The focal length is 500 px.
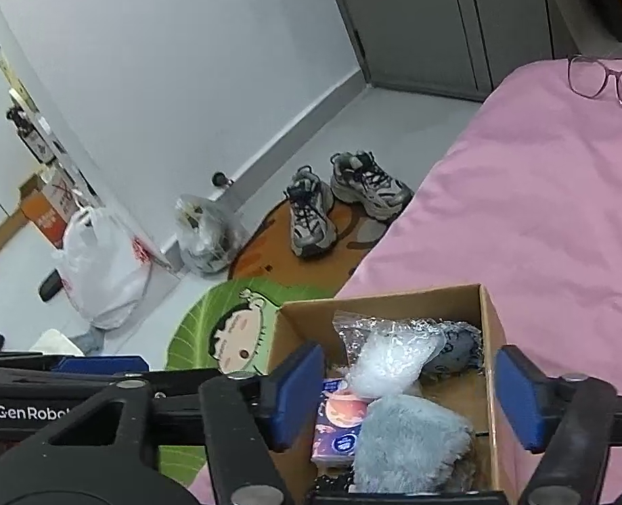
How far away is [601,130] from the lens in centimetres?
48.2

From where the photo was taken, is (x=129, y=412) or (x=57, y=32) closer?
(x=129, y=412)

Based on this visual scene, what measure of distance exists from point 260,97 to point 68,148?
59.9 centimetres

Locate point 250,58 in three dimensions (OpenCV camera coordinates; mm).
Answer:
(-196, -567, 1419)

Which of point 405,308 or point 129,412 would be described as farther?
point 405,308

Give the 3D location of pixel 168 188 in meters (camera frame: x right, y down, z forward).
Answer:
(-0.405, -0.175, 1.386)

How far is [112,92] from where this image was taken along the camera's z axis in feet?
3.885

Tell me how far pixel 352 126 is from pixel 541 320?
1.319 m

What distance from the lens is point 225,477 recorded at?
65 millimetres

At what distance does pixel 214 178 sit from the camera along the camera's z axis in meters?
1.460

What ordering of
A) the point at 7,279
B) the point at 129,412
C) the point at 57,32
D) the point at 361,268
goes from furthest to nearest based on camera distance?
the point at 7,279
the point at 57,32
the point at 361,268
the point at 129,412

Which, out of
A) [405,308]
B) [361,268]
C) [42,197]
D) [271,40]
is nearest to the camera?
[405,308]

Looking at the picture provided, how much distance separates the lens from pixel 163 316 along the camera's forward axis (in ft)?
4.422

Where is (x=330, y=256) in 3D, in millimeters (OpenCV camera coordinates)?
(47, 10, 1233)

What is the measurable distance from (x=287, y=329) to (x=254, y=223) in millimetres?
1080

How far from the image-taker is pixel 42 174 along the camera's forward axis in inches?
65.35

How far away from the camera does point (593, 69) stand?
0.540 m

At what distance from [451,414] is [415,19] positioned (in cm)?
138.7

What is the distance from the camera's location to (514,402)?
103 millimetres

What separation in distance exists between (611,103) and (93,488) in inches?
24.50

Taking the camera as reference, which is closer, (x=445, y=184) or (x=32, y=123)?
(x=445, y=184)

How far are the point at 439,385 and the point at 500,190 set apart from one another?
0.746 feet

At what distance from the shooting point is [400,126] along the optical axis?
1.518 metres
